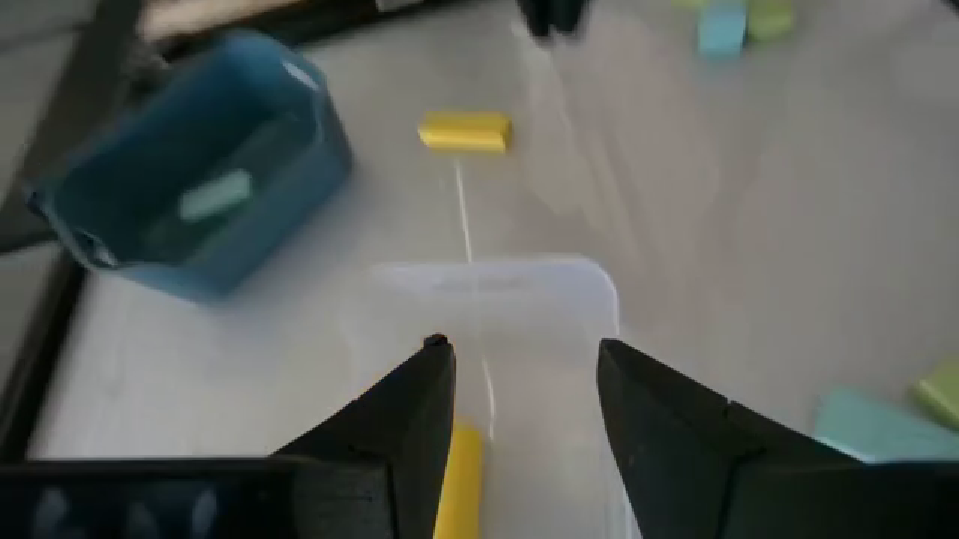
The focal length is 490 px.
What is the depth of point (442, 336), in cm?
31.2
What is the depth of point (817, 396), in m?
0.26
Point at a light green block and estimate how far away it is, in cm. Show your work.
Pixel: (770, 21)
Endpoints: (748, 20), (793, 20)
Apparent size = 793 - 748 = 45 px
Actual size: about 3.3 cm
Depth = focal length * actual size / apparent size = 490 * 3.3 / 45 = 35.9 cm
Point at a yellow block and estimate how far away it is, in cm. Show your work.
Pixel: (471, 132)
Endpoints: (418, 132), (510, 132)
Apparent size = 510 - 418 = 92 px
Actual size: about 7.7 cm
Depth = focal length * actual size / apparent size = 490 * 7.7 / 92 = 41.0 cm
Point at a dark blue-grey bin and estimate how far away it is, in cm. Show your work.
Pixel: (241, 119)
Endpoints: (148, 103), (267, 253)
Apparent size = sqrt((267 - 148)^2 + (253 - 103)^2) = 191 px
Actual size: about 15.7 cm
Depth = focal length * actual size / apparent size = 490 * 15.7 / 191 = 40.3 cm
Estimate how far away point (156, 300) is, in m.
0.39
